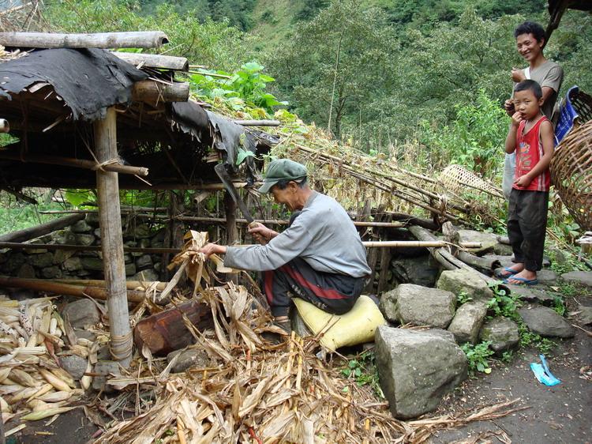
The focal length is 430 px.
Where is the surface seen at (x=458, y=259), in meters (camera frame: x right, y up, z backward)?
(1.73, -0.40, -4.56)

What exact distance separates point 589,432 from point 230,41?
56.8ft

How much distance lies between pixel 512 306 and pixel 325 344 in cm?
156

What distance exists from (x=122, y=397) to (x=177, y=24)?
11.7 meters

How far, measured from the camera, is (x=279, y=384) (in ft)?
8.80

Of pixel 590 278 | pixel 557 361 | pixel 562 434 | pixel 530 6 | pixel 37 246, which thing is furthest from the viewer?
pixel 530 6

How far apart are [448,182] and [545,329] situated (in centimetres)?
371

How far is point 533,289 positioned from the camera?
148 inches

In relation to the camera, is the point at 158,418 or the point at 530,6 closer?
the point at 158,418

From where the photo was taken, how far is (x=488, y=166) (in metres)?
8.05

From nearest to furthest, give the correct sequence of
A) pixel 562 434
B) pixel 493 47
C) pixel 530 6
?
1. pixel 562 434
2. pixel 493 47
3. pixel 530 6

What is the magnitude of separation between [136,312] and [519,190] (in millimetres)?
3553

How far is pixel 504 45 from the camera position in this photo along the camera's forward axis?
14.8 meters

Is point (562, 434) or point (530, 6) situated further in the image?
point (530, 6)

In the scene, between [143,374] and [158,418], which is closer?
[158,418]

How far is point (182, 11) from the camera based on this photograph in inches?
1128

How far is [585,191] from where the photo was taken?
2.48 meters

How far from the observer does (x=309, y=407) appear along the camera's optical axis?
2.60 m

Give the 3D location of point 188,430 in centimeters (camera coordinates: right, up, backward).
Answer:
(-61, -119, -243)

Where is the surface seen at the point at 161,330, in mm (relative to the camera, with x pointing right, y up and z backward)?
(-1071, -864, -3396)

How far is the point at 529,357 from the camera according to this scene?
10.4 ft

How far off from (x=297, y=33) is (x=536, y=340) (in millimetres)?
15445

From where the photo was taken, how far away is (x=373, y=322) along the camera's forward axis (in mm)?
3318
